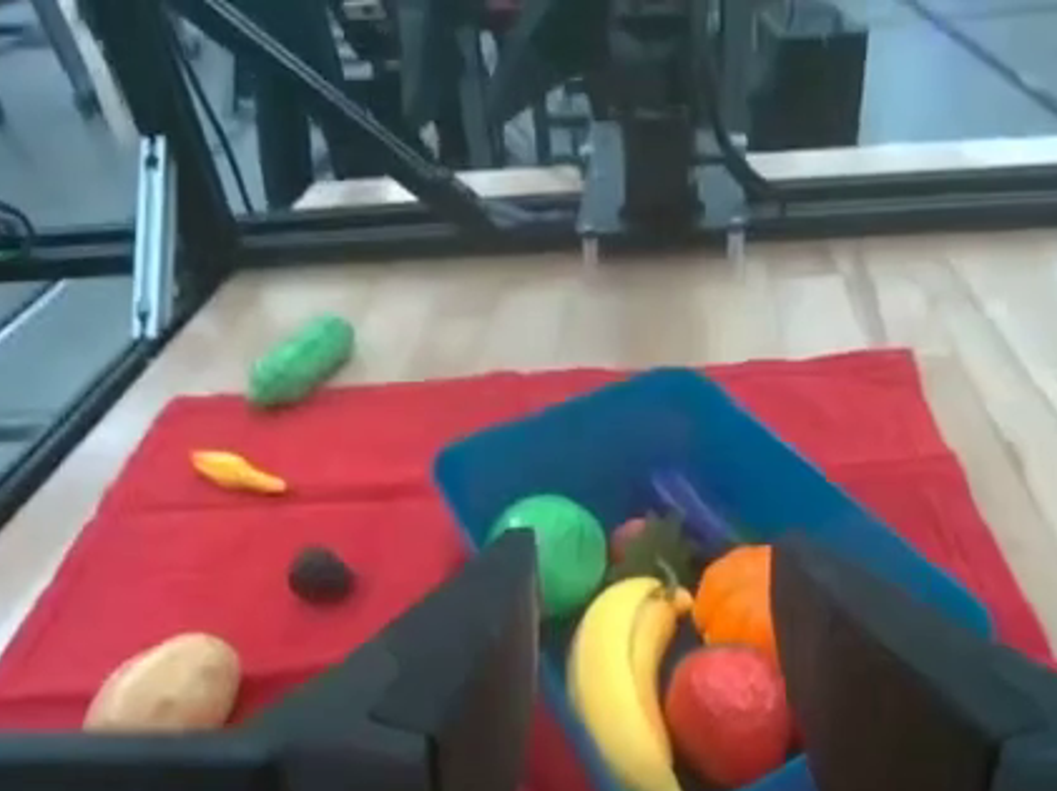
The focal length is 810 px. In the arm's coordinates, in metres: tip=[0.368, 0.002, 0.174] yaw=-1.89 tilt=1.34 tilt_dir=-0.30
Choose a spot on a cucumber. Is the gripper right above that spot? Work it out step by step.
Cucumber: pixel (310, 355)
Where the gripper would land: below the picture
Gap right in the picture ≈ -0.194 m
Gap up in the picture ≈ 0.369 m
Picture right, in the arm's axes = (cos(yaw), sin(yaw)) = (cos(-1.89), sin(-1.89)) = (-0.314, -0.949)
Picture up, in the arm's axes = (-sin(yaw), cos(yaw)) = (0.949, -0.314)
Move = gap right × picture right + gap up × picture up = -0.194 × (-0.314, -0.949) + 0.369 × (0.949, -0.314) = (0.411, 0.068) m
New position = tip + move = (0.368, 0.002) + (0.411, 0.068) = (0.779, 0.070) m
Length of the move = √(0.411² + 0.068²) = 0.417 m
Lined up (within 0.02 m)? 0.417 ≥ 0.02, so no
